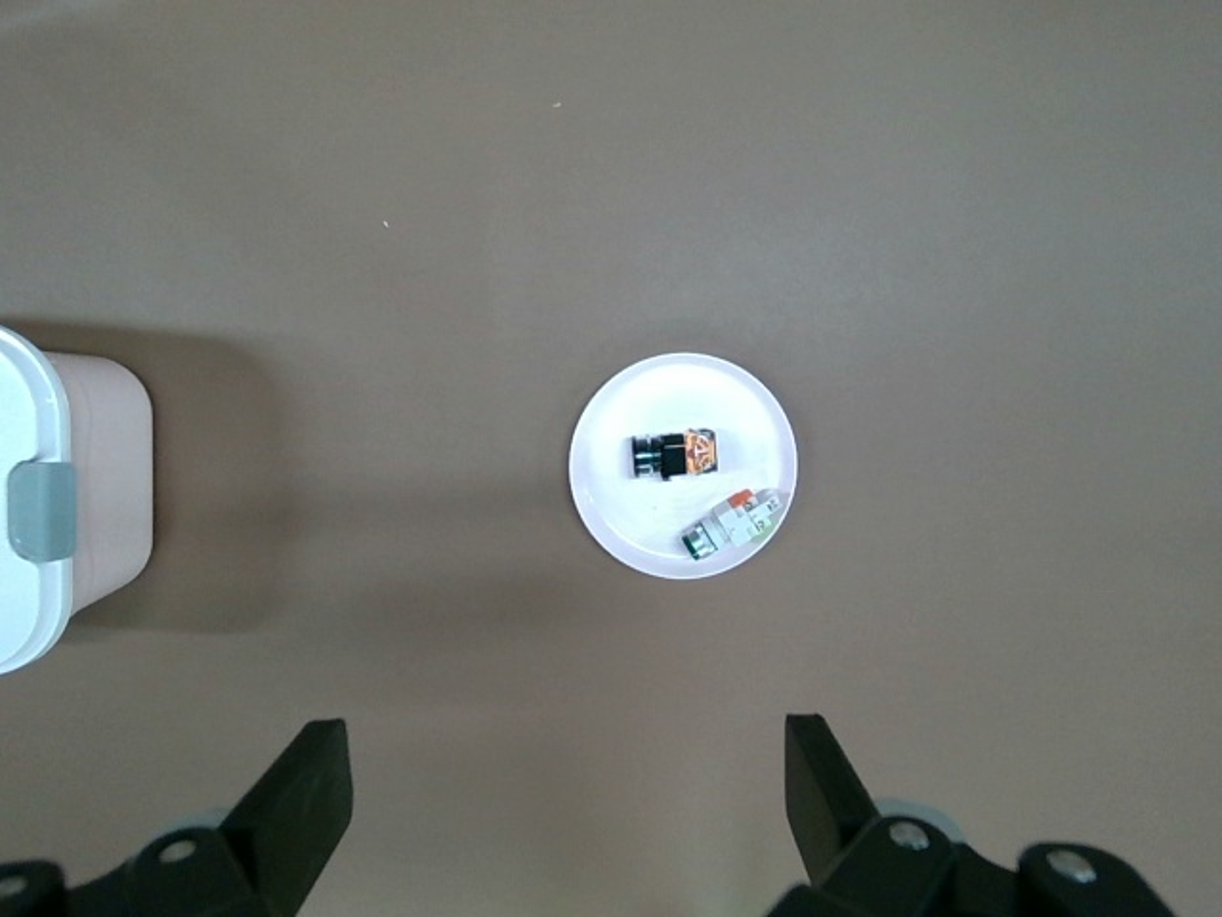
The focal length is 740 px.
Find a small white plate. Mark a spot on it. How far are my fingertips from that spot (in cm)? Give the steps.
Where the fingertips would meet: at (566, 730), depth ≈ 16.4 cm
Small white plate: at (673, 392), depth ≈ 60.6 cm
Forward = object depth - fingertip depth = 60.6 - 16.4 = 44.2 cm
Right of the fingertips ≈ 5.8 cm
Down from the fingertips ≈ -11.6 cm
Distance = √(forward² + right² + down²) = √(44.2² + 5.8² + (-11.6)²) = 46.1 cm
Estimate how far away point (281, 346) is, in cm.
61.3
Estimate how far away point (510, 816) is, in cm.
65.9
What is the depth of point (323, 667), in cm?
64.6
